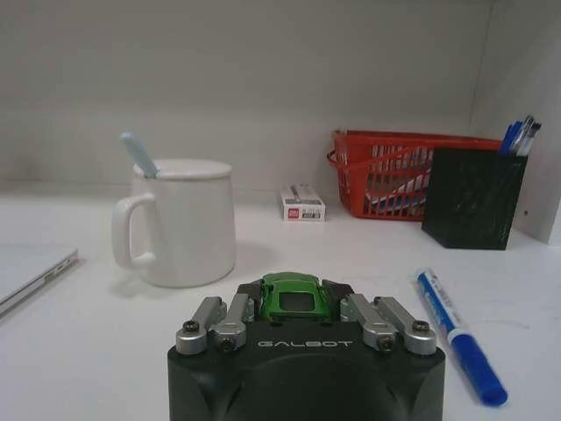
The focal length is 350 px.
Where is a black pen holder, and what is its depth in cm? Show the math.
Pixel: (474, 188)
Opposite edges: (464, 248), (481, 151)
Apparent span = sqrt((481 - 464)**2 + (248 - 151)**2) = 98 px
True span ~ 10.7 cm
Depth = focal length * true span / apparent span = 350 * 10.7 / 98 = 38.2 cm
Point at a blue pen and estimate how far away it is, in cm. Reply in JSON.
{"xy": [484, 383], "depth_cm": 17.6}
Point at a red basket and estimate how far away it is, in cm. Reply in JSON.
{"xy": [382, 167], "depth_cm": 44.9}
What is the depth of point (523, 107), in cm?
46.2
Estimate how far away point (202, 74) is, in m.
0.573
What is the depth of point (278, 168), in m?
0.618
